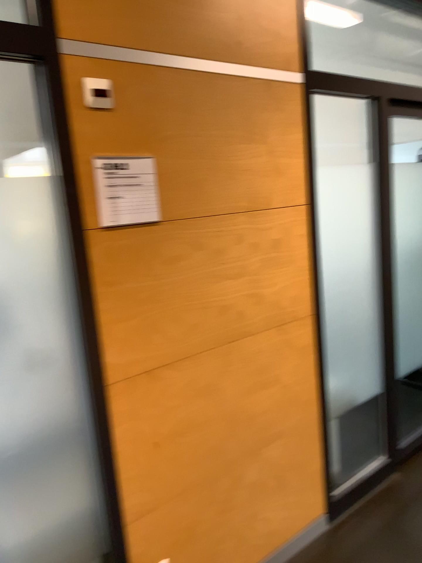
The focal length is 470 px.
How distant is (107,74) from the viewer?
1.44 m

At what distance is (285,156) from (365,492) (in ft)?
6.00

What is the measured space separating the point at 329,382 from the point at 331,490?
0.62 m

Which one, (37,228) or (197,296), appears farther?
(197,296)

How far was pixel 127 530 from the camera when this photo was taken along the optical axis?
160cm

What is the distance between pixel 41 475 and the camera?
1.41m

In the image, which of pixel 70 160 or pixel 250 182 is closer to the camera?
pixel 70 160

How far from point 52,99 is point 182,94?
479 mm

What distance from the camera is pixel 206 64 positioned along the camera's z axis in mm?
1681

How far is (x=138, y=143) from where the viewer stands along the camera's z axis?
1.53m

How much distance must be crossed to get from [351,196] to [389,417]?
4.27ft

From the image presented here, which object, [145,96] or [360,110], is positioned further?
[360,110]

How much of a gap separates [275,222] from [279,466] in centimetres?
111

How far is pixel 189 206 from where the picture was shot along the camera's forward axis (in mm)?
1688

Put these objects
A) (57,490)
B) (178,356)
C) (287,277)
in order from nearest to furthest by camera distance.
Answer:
(57,490)
(178,356)
(287,277)

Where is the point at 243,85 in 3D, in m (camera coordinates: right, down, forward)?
(0.13, -0.74, 1.82)

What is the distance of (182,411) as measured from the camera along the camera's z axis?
1.73 metres

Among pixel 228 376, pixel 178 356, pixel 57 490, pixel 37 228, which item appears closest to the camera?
pixel 37 228

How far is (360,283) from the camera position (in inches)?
98.9

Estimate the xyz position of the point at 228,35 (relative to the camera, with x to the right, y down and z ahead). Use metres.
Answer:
(0.07, -0.90, 1.75)

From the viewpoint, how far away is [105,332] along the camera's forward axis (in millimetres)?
1494

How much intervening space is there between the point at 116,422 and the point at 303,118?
148 cm

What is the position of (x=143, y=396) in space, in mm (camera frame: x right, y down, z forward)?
(-232, 416, 1610)
